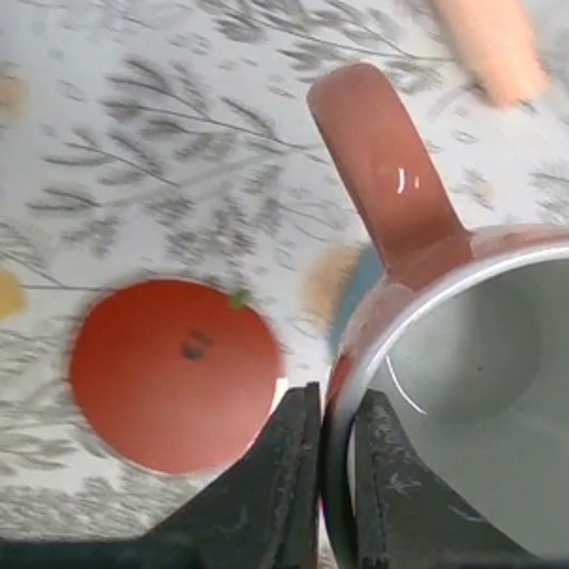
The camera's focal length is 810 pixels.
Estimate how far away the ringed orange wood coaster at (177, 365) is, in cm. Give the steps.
Actual size ≈ 7.6 cm
Edge pixels: (147, 466), (202, 284)
Size in the image = √((202 - 147)² + (466 - 284)²) = 190 px
Distance from the camera = focal length · actual size / size in the image = 810 · 7.6 / 190 = 32.4 cm
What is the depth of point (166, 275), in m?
0.326
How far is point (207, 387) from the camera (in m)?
0.329
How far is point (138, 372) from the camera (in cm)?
32.2
